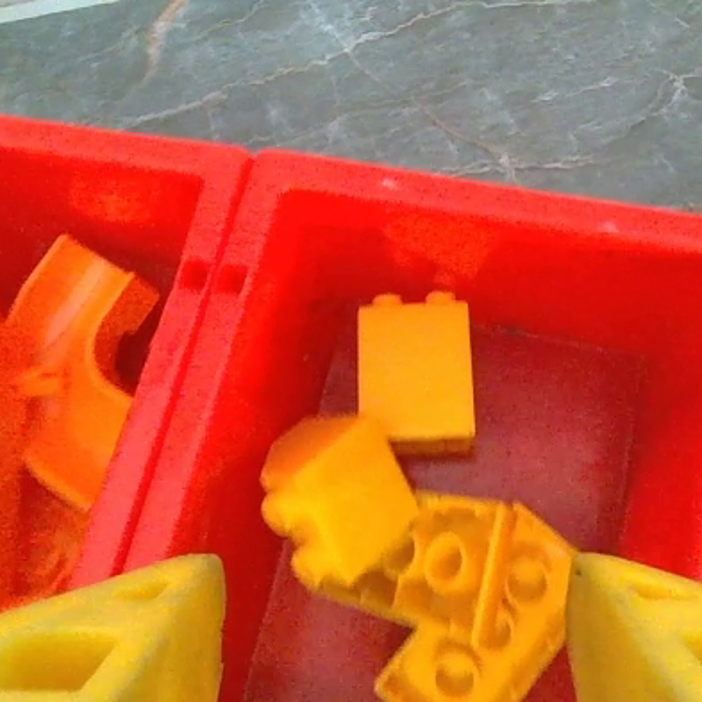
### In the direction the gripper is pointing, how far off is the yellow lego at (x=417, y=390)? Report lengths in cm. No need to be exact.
approx. 10 cm

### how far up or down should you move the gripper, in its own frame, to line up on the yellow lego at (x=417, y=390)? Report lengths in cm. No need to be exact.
down: 3 cm

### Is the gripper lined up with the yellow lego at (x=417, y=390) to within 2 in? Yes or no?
yes

